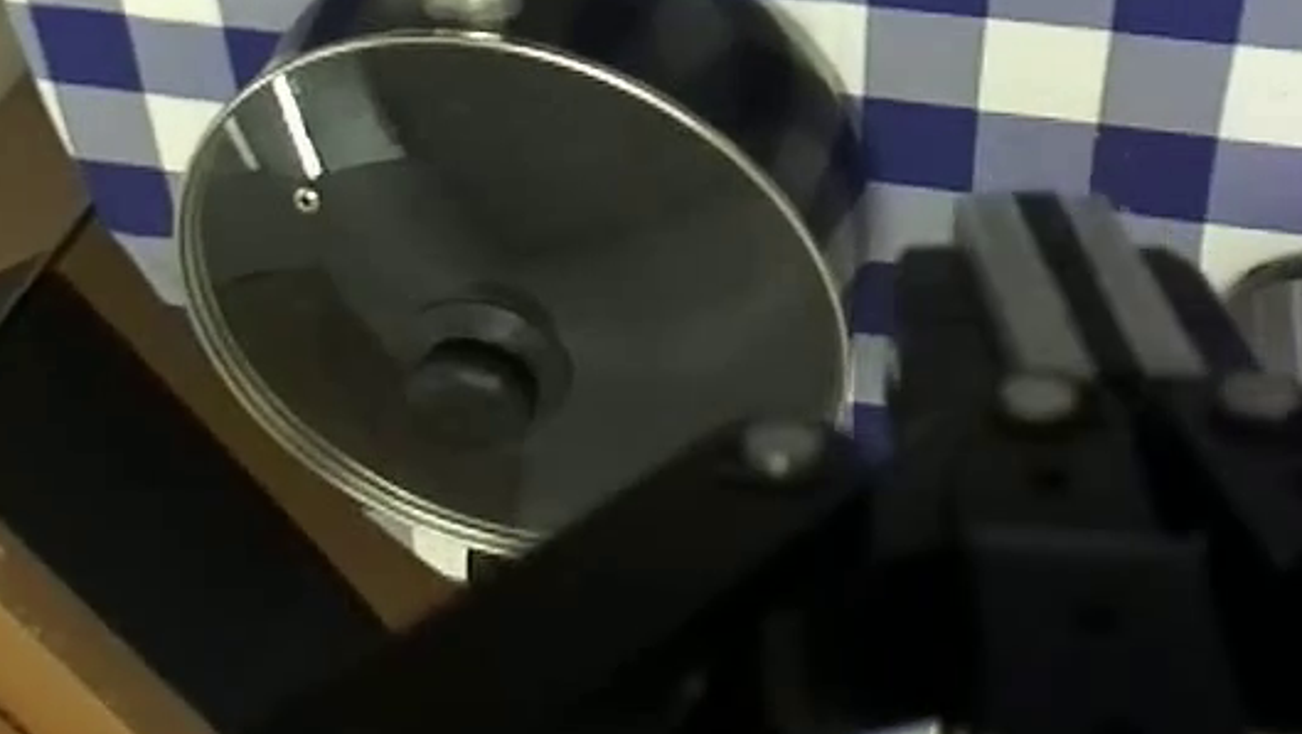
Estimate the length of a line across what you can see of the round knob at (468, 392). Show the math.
Real span ≈ 5.0 cm
Edge pixels: (404, 382), (536, 404)
Apparent span = √((536 - 404)² + (404 - 382)²) = 134 px
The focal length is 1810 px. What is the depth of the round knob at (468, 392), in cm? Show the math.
Distance = focal length · real span / apparent span = 1810 · 5.0 / 134 = 67.5 cm
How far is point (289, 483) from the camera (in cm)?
135.1
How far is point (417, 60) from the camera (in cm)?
61.9
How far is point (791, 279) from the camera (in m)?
0.64
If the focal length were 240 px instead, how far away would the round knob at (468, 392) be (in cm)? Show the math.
Distance = focal length · real span / apparent span = 240 · 5.0 / 134 = 9.0 cm
